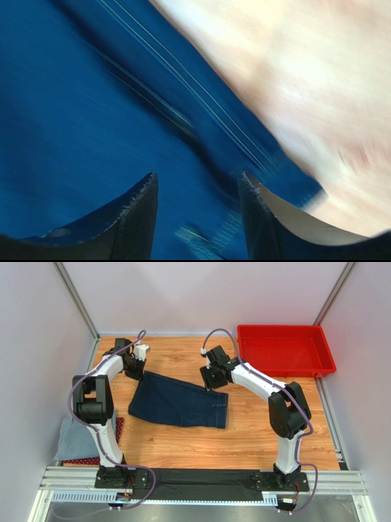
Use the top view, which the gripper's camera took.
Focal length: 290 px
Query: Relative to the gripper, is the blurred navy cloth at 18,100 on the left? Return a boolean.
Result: True
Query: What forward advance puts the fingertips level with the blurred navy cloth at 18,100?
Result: About 7.6 cm
